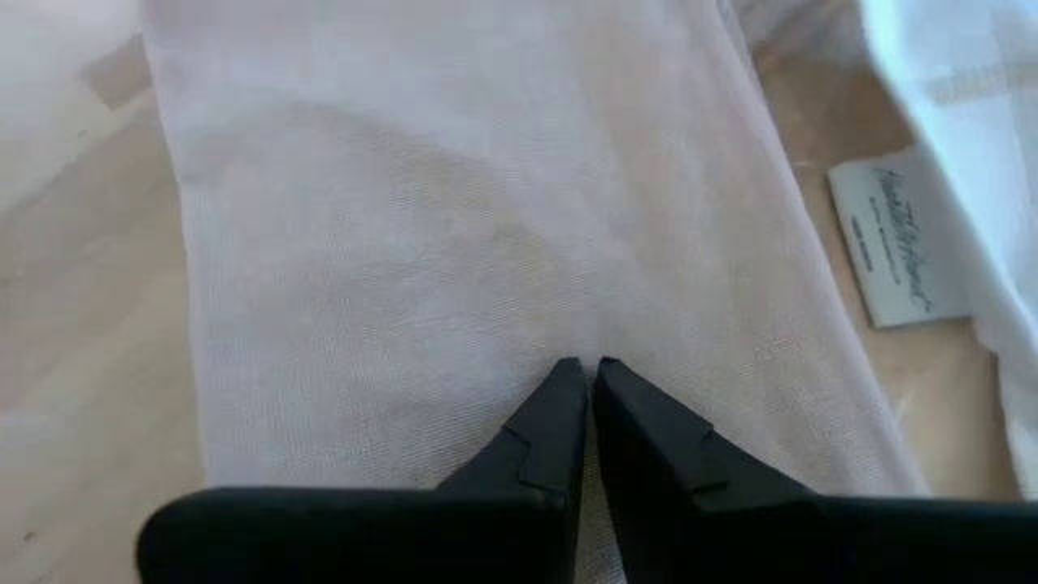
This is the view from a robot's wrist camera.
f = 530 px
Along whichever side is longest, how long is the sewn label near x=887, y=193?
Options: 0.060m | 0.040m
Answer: 0.040m
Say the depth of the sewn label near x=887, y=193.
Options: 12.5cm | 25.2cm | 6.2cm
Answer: 12.5cm
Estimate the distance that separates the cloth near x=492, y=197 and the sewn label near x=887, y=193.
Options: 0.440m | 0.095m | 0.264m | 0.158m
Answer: 0.095m
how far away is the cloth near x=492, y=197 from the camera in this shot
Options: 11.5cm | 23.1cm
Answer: 11.5cm
